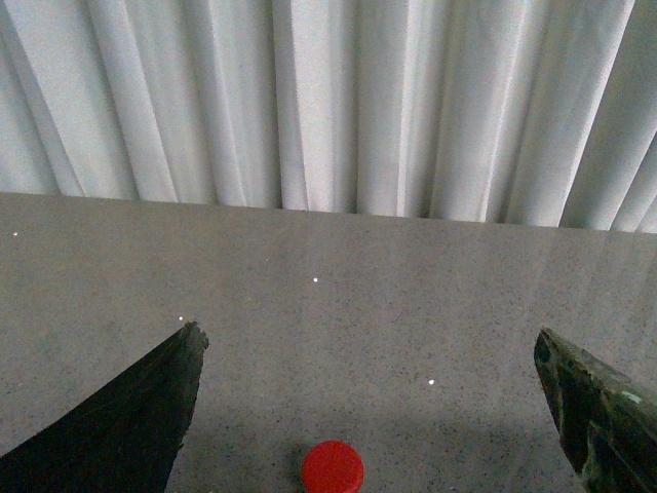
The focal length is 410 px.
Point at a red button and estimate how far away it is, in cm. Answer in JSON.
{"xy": [332, 468], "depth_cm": 24.5}
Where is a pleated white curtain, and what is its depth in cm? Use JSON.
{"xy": [340, 103], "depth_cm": 63.0}
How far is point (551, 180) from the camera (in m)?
0.62
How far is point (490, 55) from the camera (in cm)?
54.0
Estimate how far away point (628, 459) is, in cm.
7.1
